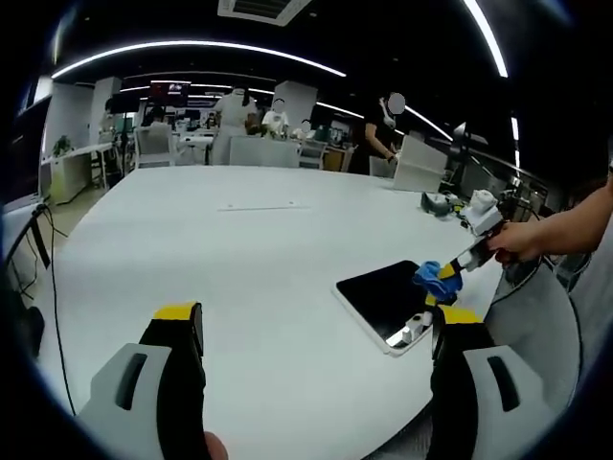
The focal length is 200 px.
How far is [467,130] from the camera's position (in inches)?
65.63

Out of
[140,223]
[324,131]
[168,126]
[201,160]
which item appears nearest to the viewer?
[140,223]

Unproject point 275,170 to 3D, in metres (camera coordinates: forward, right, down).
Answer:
(1.220, -0.244, -0.350)

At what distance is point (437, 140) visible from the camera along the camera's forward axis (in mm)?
4650

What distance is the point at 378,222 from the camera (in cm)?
69.2

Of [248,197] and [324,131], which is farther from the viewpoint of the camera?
[324,131]

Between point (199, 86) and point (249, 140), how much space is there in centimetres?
395.9

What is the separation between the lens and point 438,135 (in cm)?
460.5

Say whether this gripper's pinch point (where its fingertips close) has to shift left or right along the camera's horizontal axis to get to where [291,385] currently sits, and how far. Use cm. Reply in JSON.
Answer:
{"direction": "left", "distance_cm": 2.3}

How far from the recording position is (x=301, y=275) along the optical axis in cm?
36.0

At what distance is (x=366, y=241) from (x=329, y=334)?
1.083ft

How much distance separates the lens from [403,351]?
226 mm

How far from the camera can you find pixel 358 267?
1.356 ft

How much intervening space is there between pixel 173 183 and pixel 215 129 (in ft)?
6.581

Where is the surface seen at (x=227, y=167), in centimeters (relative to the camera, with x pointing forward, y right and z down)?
(111.5, -52.6, -35.7)

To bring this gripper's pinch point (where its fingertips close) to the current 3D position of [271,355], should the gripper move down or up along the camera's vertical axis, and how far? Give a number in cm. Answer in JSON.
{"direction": "down", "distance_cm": 10.5}

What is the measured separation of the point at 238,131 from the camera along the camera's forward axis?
231.4 centimetres

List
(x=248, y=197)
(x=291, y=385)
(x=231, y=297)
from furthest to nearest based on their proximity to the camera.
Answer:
(x=248, y=197), (x=231, y=297), (x=291, y=385)

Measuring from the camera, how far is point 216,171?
0.990 meters

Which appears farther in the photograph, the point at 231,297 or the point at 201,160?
the point at 201,160

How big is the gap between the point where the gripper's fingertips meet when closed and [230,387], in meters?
0.154

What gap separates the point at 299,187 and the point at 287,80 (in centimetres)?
478.9

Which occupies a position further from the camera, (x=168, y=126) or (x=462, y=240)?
(x=168, y=126)

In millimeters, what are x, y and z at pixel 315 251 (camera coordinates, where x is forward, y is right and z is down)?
(444, 3, 55)

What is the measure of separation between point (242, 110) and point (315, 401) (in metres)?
2.804

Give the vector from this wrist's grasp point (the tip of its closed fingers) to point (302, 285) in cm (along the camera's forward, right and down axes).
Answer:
(21.4, -1.8, 5.0)

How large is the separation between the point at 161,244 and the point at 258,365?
0.325 meters
